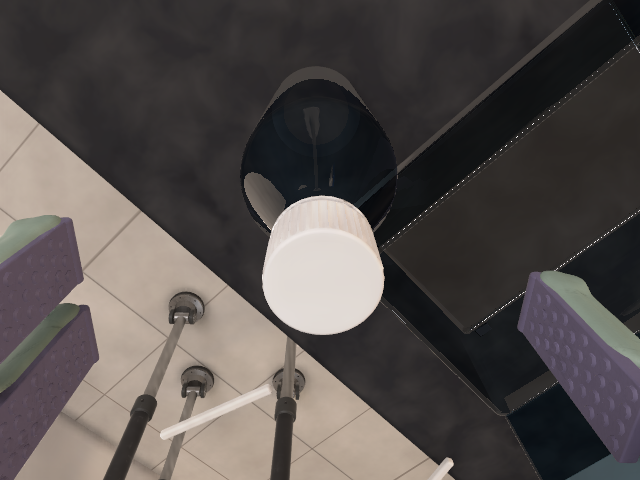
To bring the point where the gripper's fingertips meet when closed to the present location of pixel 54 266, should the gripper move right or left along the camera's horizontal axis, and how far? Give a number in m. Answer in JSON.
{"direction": "left", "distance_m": 0.060}

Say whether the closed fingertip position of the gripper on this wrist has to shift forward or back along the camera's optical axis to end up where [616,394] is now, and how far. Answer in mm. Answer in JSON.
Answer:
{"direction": "back", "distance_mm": 38}

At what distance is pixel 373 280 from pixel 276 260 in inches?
1.00

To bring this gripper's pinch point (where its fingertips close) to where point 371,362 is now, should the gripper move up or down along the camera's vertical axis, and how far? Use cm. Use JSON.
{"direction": "down", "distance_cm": 10.9}

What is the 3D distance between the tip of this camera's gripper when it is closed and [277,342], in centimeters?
128.1

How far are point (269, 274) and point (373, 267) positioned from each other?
1.05 inches

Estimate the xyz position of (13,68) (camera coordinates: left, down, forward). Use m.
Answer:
(0.234, -0.131, 0.362)

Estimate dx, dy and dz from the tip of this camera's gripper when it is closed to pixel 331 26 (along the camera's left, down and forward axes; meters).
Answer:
(-0.012, -0.174, 0.221)

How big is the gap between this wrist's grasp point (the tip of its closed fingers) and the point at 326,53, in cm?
27.8

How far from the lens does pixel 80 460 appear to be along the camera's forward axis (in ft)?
4.633

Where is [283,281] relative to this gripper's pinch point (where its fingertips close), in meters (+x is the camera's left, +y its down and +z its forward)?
(0.006, -0.005, -0.010)

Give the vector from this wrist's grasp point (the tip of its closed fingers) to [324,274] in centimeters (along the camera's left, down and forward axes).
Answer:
(-0.5, -0.7, -1.0)

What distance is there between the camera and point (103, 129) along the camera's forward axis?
0.382m

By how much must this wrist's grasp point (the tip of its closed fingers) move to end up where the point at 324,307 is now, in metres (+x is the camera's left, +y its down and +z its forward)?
(-0.005, 0.003, -0.006)

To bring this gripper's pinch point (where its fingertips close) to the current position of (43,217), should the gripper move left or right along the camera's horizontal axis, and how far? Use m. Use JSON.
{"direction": "left", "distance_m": 0.065}

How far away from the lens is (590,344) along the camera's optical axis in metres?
0.103

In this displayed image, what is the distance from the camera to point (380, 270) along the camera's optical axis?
0.398 ft

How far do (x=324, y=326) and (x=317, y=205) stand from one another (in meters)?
0.033

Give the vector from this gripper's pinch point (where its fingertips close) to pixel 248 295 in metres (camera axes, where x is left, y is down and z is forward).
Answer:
(0.064, 0.037, 0.315)

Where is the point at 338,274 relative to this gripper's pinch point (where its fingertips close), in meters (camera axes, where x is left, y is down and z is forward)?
(-0.008, -0.007, -0.010)
